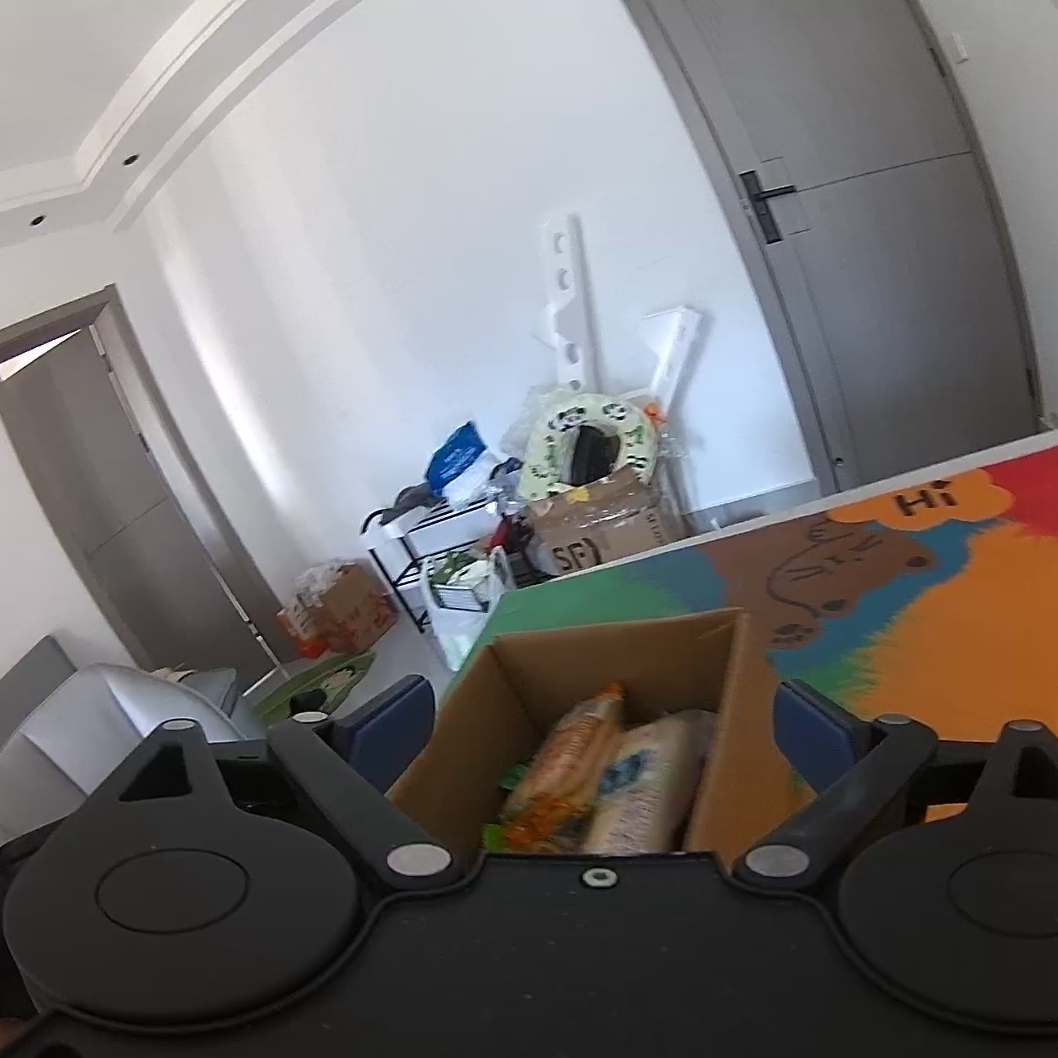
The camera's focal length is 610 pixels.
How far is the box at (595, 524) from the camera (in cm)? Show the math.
Actual size ≈ 38.8 cm
Opposite edges: (545, 545), (664, 498)
Size in the image = √((664 − 545)² + (545 − 498)²) = 128 px
Depth = focal length × actual size ÷ size in the image = 610 × 38.8 ÷ 128 = 184.9 cm
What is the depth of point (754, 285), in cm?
167.9
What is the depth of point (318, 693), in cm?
218.4
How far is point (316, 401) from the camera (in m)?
2.173
